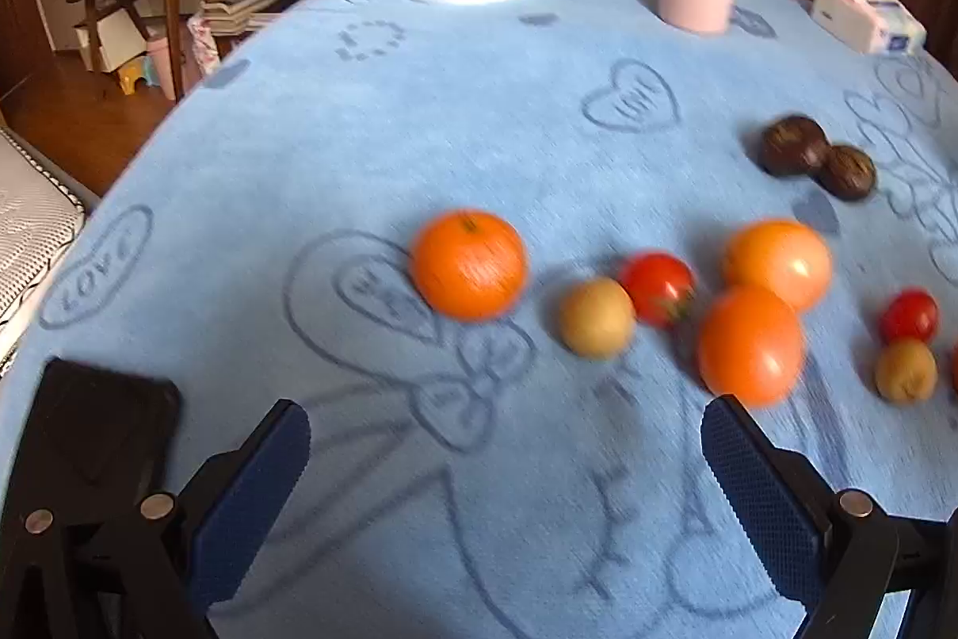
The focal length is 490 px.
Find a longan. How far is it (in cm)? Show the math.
Position in the image: (597, 315)
Endpoints: (584, 281), (607, 360)
Span in pixels = sqrt((607 - 584)**2 + (360 - 281)**2) = 82 px
Actual span ~ 2.7 cm
Distance from the camera = focal length * actual span / span in pixels = 490 * 2.7 / 82 = 16.1 cm
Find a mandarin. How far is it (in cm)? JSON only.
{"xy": [468, 263], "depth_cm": 15.5}
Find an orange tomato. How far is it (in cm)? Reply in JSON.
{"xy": [749, 345], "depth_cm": 13.4}
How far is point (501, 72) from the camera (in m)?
0.285
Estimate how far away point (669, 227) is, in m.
0.203
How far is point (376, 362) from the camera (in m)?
0.156
